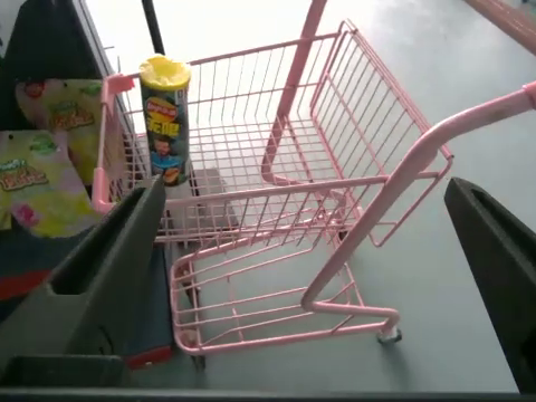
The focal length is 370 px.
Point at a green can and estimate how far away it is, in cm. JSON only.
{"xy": [165, 117], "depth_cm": 52.2}
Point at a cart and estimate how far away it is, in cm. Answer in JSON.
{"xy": [444, 128], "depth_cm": 40.1}
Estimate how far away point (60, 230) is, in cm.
66.0
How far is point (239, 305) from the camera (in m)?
1.126
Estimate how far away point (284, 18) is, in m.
2.332
